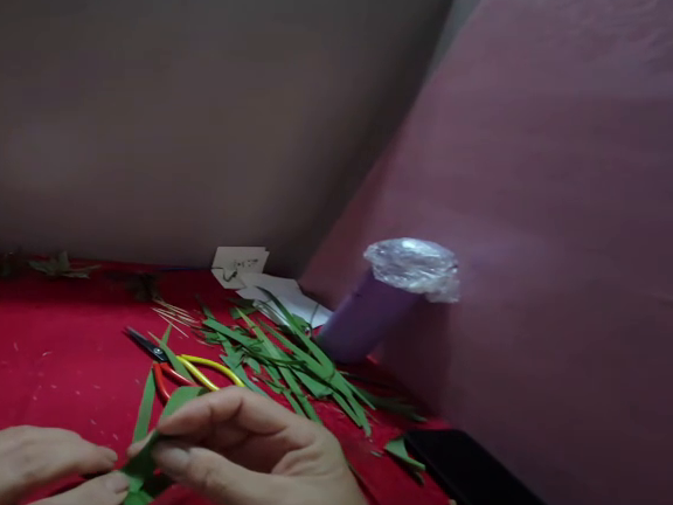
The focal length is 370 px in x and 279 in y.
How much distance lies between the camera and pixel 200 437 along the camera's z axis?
0.584 ft

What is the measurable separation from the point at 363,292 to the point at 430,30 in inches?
18.48

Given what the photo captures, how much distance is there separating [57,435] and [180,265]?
20.38 inches

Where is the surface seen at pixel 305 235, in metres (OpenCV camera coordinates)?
(-0.049, -0.041, 0.704)

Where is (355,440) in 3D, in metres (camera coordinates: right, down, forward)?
(0.016, 0.249, 0.423)

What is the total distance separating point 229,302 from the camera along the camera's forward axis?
0.575 metres

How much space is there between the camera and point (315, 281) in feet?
2.345

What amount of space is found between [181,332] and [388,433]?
9.92 inches

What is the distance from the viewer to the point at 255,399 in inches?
7.41

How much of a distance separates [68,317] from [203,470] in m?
0.340

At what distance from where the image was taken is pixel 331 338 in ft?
1.781

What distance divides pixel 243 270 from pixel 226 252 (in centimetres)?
5.6

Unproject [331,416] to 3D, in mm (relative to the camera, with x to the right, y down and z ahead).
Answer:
(-5, 232, 441)

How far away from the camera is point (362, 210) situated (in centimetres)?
65.4

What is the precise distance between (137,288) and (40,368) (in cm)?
22.7

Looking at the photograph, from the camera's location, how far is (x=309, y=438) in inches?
7.37

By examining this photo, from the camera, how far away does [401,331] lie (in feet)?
1.925

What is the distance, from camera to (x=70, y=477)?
0.126 m
